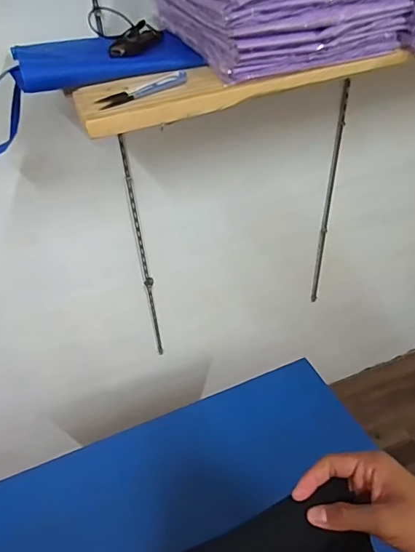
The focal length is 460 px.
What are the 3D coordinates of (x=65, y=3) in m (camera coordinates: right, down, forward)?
(-0.223, -0.425, 0.715)

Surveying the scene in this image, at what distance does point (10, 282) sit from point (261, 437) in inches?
25.56

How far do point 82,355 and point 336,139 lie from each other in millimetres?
856

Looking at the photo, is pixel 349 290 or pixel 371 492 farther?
pixel 349 290

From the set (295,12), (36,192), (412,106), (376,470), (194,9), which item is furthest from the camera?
(412,106)

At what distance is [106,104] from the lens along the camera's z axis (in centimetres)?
54.2

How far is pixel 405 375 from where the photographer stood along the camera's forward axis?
1817 mm

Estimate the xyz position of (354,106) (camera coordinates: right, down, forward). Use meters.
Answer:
(0.375, -0.433, 1.212)

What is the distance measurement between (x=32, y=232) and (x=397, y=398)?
144.6cm

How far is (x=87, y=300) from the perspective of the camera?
45.26 inches

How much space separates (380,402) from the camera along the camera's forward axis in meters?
1.728

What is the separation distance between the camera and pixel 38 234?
0.967 m

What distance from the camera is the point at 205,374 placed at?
1.417m

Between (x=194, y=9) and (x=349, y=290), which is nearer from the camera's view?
(x=194, y=9)

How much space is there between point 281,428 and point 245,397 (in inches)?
3.59

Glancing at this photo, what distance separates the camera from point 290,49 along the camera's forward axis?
1.867 ft

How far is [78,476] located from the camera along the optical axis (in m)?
0.844

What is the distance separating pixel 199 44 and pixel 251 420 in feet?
2.218

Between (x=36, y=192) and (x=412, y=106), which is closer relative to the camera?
(x=36, y=192)

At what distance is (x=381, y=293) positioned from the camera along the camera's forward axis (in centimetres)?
159.0

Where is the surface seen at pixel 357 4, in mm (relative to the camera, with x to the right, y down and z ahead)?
(177, -324, 568)

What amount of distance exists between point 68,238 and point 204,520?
2.118ft

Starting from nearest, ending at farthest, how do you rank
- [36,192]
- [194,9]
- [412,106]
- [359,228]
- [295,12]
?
[295,12] < [194,9] < [36,192] < [412,106] < [359,228]
